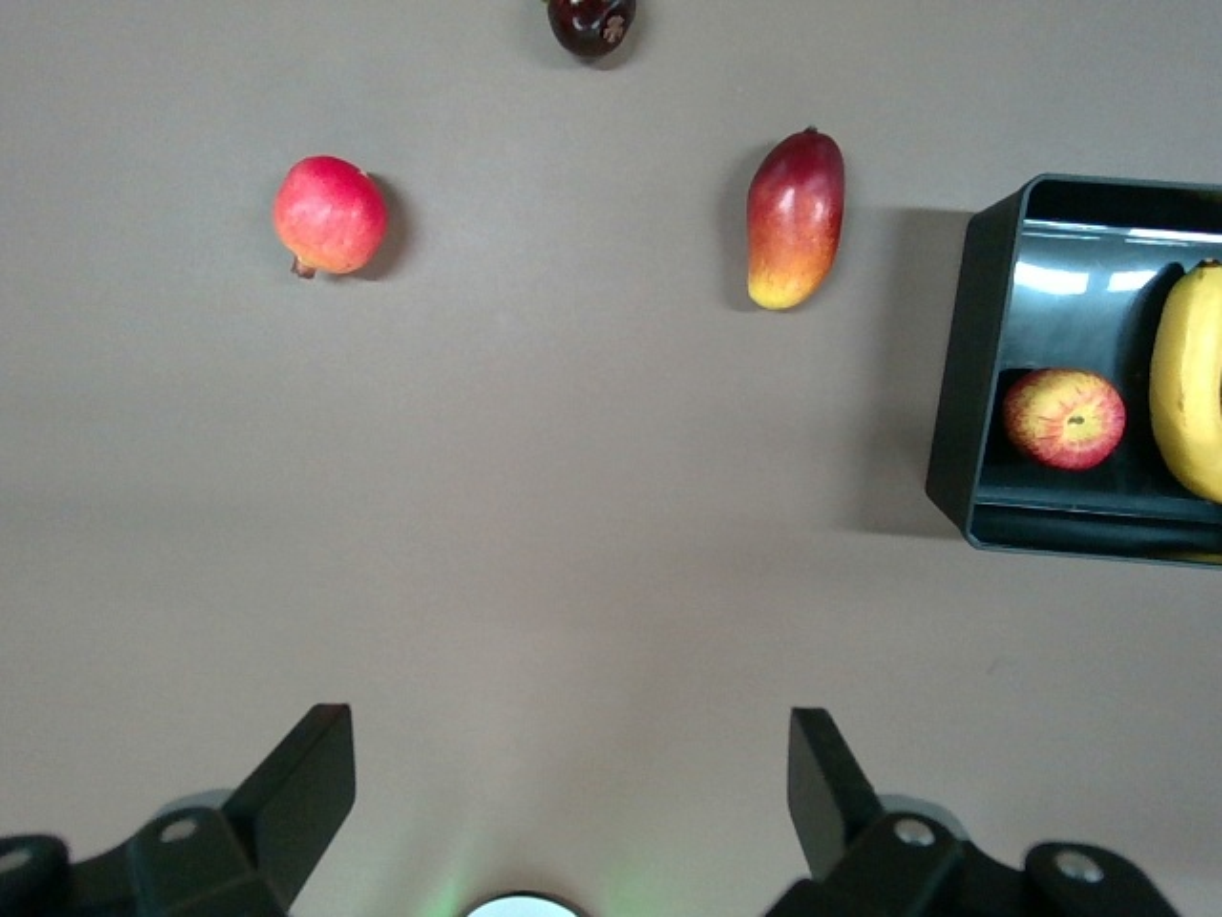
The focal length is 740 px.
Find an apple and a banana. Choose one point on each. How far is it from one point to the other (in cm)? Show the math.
Apple: pixel (1062, 415), depth: about 51.0 cm
Banana: pixel (1186, 363), depth: about 52.1 cm
Offset across the image: about 10.2 cm
Depth offset = 52.1 - 51.0 = 1.1 cm
Distance = sqrt(offset across the image^2 + depth offset^2) = sqrt(10.2^2 + 1.1^2) = 10.3 cm
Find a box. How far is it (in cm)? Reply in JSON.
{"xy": [1072, 266], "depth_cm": 55.7}
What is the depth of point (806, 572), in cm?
61.1
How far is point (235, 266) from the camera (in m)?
0.584
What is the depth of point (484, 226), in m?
0.568
